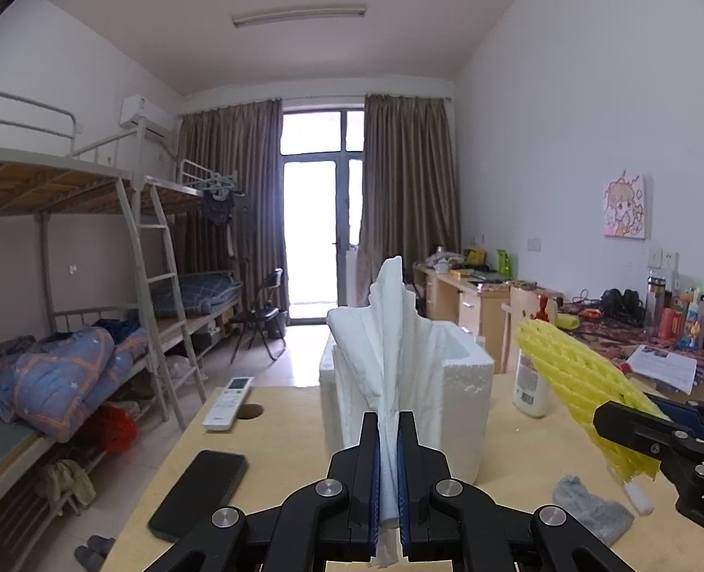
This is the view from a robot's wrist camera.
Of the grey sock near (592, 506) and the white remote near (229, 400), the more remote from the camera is the white remote.
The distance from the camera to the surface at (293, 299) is 397.0 centimetres.
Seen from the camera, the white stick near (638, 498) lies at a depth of 22.0 centimetres.
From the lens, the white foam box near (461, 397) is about 30.1 centimetres away.
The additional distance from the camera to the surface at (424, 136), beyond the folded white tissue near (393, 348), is 345.1 centimetres.
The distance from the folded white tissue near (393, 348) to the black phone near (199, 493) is 34.2 centimetres.
